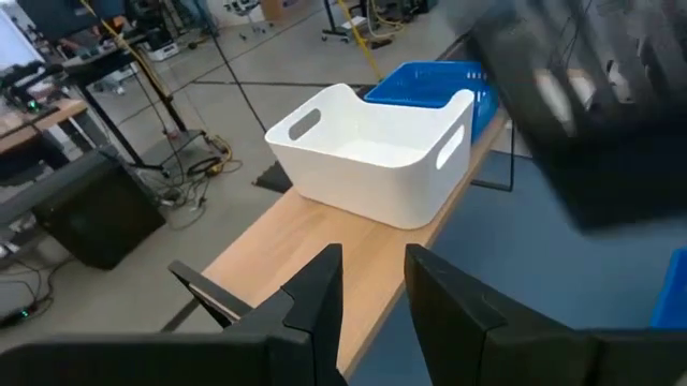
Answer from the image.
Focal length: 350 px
Looking through the camera, the spot at pixel [31, 231] is about 2.19 m away.
The depth at the spot at pixel [310, 82] is 3.43 m.
The spot at pixel [459, 306] has a depth from the camera of 0.07 m.
The spot at pixel [244, 40] has a depth from the camera of 5.24 m.
